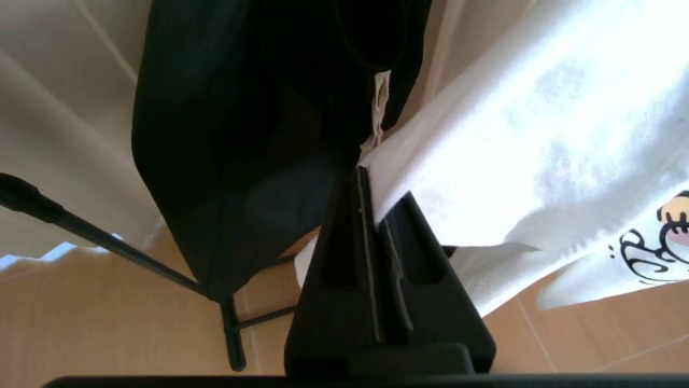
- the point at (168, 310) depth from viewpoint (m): 1.093
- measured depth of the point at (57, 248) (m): 1.211
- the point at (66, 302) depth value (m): 1.127
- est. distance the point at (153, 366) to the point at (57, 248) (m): 0.579
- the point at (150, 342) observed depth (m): 1.052
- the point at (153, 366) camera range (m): 1.021
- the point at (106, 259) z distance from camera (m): 1.187
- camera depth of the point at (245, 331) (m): 1.060
